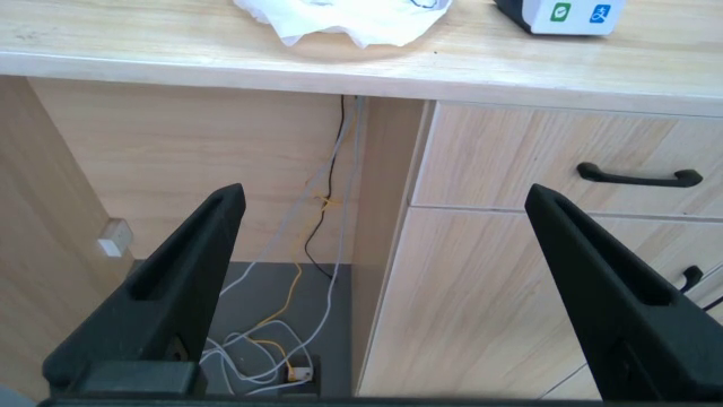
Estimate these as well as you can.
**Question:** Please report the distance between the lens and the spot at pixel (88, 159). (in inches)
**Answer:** 38.3 in

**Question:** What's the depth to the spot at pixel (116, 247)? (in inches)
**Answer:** 44.2 in

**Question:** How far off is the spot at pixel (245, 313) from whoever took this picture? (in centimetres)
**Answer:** 115.7 cm

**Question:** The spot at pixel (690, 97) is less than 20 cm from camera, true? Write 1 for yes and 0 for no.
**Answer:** 0

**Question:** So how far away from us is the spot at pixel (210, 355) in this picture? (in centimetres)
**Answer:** 108.3 cm

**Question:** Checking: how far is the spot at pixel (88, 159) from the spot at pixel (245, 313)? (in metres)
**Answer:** 0.600 m

